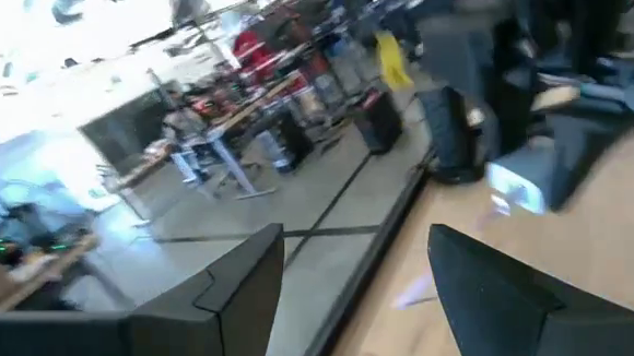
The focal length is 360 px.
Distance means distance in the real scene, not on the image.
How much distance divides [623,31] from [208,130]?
359.9cm

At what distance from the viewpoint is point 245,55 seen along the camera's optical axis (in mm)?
4116

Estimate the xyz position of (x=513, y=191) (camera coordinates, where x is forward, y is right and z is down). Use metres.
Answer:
(0.236, 0.134, 0.009)

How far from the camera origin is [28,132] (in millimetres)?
3981

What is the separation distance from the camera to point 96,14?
12.672ft

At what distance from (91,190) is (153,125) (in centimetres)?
106.3

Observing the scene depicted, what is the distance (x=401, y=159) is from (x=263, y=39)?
2.434 metres

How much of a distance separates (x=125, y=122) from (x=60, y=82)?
75.0cm

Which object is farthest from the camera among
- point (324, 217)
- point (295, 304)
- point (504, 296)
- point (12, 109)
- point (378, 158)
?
point (12, 109)

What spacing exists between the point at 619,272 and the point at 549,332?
32.0 centimetres

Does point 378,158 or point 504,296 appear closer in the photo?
point 504,296

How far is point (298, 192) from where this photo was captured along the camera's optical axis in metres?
3.150

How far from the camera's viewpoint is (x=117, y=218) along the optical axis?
4.416 meters

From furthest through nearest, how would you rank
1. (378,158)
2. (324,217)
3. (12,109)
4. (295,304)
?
(12,109), (378,158), (324,217), (295,304)

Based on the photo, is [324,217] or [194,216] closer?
[324,217]

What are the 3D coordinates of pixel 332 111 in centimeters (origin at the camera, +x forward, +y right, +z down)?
(444.7, 20.2, -83.0)

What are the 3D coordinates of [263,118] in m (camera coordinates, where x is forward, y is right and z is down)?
(3.707, -0.548, -0.620)

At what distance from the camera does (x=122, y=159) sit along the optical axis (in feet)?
14.316

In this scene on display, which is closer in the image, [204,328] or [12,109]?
[204,328]

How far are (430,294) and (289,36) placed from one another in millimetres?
4314

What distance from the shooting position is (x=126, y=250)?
432.2cm

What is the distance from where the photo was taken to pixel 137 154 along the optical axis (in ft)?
14.530

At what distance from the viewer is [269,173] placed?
4038 mm
